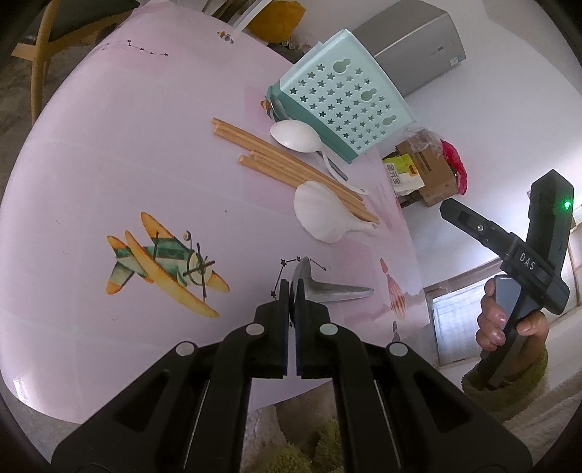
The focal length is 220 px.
- does the surface at (231, 280) sit further than 8.7 cm away from the lens
Reply YES or NO.
= YES
- Camera distance of the surface at (461, 362)? Report lengths in centimetres.
= 168.6
- Pick the farther one: the surface at (303, 107) or the surface at (425, 238).
= surface at (425, 238)
